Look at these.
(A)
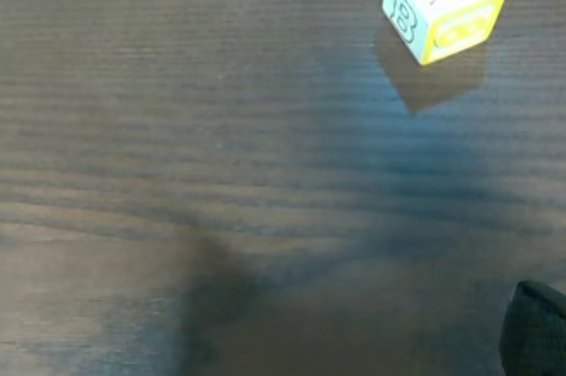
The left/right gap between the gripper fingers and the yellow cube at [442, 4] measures 0.070 meters right.
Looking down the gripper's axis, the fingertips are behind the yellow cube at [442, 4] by 0.119 meters.
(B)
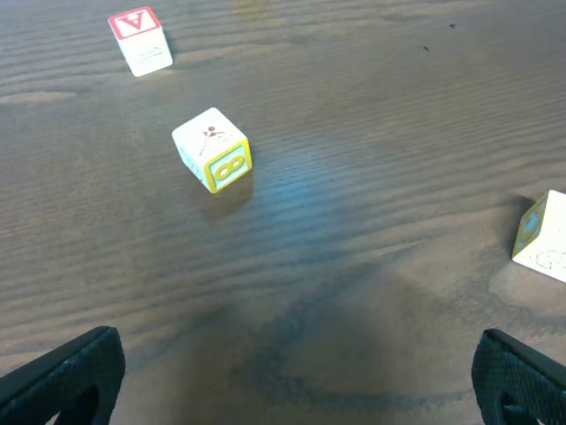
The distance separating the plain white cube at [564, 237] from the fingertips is 0.149 meters.
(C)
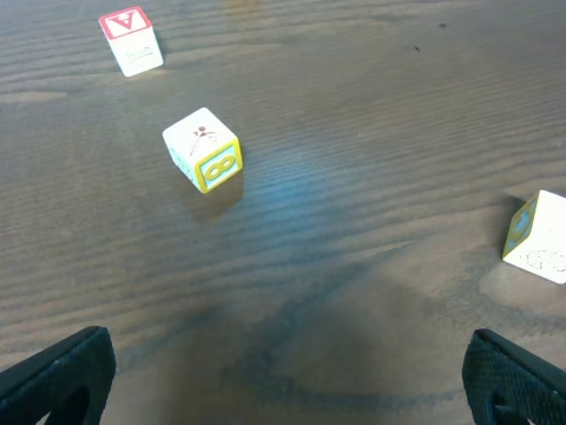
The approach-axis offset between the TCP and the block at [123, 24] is 0.217 meters.
